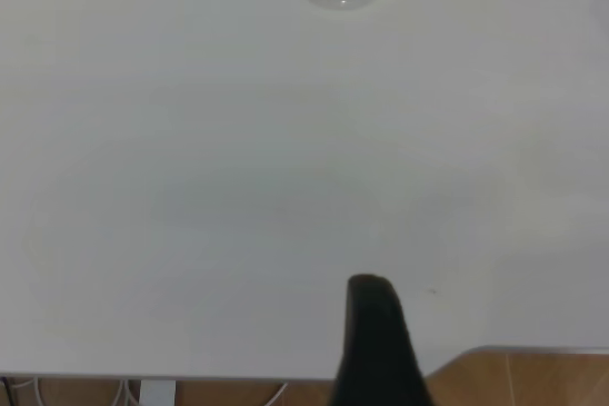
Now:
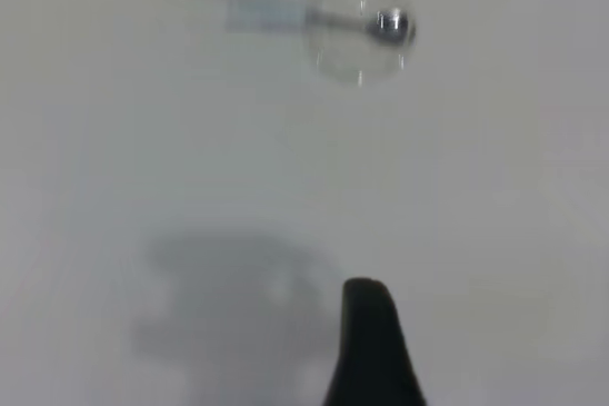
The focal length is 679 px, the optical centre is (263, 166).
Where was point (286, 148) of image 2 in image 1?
[274, 60]
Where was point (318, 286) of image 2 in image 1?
[308, 178]
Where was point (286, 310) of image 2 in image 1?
[275, 200]
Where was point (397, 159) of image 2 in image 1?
[381, 68]
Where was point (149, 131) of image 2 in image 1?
[141, 47]
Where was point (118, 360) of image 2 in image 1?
[97, 250]
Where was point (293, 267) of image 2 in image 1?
[283, 161]
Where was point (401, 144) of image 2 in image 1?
[384, 56]
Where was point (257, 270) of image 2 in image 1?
[246, 165]
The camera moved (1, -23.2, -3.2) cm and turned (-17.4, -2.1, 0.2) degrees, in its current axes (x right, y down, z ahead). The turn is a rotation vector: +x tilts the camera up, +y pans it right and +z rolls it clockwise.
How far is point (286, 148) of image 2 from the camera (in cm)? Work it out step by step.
Same point in image 1: (274, 60)
Lens distortion: small
Corrected for the turn = (274, 60) rotated by (17.4, 2.1, -0.2) degrees = (301, -170)
Parallax in y = -170 − 148 = -318 px
Pixels from centre = -170 − 166 = -336 px
Depth = (focal length × move down − pixels from centre × move ahead) ÷ parallax = (679 × (-23.2) − (-336) × (-3.2)) ÷ (-318) = (-15752.8 − 1075.2) ÷ (-318) = -16828 ÷ (-318) = 52.9 cm
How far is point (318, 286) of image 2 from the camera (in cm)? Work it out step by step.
Same point in image 1: (308, 178)
Lens distortion: small
Corrected for the turn = (308, 178) rotated by (17.4, 2.1, -0.2) degrees = (335, -34)
Parallax in y = -34 − 286 = -320 px
Pixels from centre = -34 − 166 = -200 px
Depth = (focal length × move down − pixels from centre × move ahead) ÷ parallax = (679 × (-23.2) − (-200) × (-3.2)) ÷ (-320) = (-15752.8 − 640) ÷ (-320) = -16392.8 ÷ (-320) = 51.2 cm
